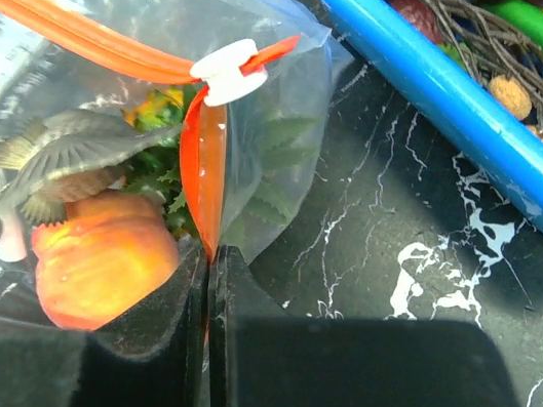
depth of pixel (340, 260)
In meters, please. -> 0.319 meters
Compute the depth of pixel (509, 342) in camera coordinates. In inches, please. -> 11.1 inches
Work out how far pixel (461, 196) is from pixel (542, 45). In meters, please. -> 0.103 meters
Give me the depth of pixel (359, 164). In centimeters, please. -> 33.1 centimeters
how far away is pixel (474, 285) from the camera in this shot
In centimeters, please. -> 29.4 centimeters
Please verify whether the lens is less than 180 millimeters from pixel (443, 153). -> No
